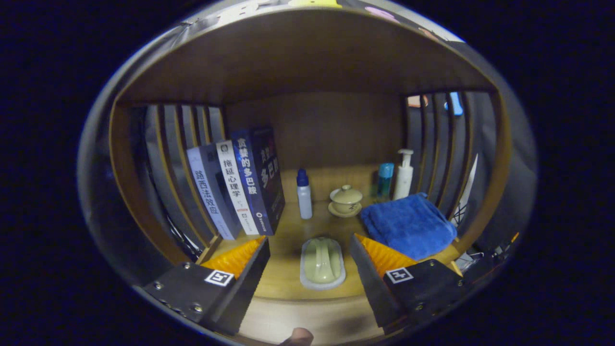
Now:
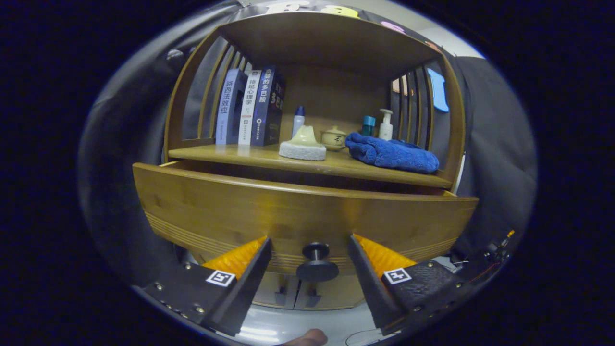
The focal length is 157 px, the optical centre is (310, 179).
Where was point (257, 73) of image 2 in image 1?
[228, 147]
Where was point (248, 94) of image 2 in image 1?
[230, 184]
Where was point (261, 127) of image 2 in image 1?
[264, 220]
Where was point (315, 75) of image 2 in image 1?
[308, 107]
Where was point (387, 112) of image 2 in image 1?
[406, 153]
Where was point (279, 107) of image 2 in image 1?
[275, 173]
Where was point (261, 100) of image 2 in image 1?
[251, 191]
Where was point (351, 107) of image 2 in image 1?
[362, 145]
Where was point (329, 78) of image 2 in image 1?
[328, 107]
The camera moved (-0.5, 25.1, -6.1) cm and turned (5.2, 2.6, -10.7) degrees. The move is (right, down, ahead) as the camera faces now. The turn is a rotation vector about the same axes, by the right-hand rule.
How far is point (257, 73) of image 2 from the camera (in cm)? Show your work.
In image 1: (228, 147)
Lens distortion: too large to triangulate
Estimated depth ≈ 30.2 cm
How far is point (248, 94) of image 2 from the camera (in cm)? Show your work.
In image 1: (230, 184)
Lens distortion: too large to triangulate
Estimated depth ≈ 32.3 cm
